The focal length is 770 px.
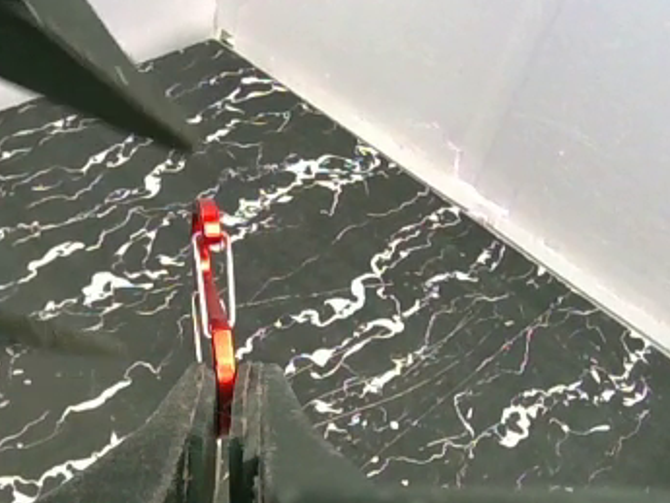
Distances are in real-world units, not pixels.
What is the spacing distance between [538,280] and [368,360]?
0.684ft

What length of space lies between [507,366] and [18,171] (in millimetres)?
471

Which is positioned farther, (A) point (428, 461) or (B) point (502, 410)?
(B) point (502, 410)

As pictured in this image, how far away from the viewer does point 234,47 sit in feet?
3.046

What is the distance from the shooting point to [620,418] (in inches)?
24.78

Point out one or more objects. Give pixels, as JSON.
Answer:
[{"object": "keyring", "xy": [214, 284]}]

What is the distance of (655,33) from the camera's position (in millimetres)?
639

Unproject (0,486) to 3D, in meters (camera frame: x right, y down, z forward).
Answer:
(-0.218, 0.153, 0.473)

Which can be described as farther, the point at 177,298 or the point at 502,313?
the point at 502,313

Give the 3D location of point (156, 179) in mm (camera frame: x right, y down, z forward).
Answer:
(-171, -68, 724)

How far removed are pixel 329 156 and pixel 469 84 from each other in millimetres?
156

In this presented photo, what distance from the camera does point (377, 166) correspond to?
2.663ft

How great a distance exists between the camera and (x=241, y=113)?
0.830m

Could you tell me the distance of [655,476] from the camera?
0.595m

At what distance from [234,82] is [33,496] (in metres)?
0.536

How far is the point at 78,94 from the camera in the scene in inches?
8.00

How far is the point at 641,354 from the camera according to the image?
2.261 ft
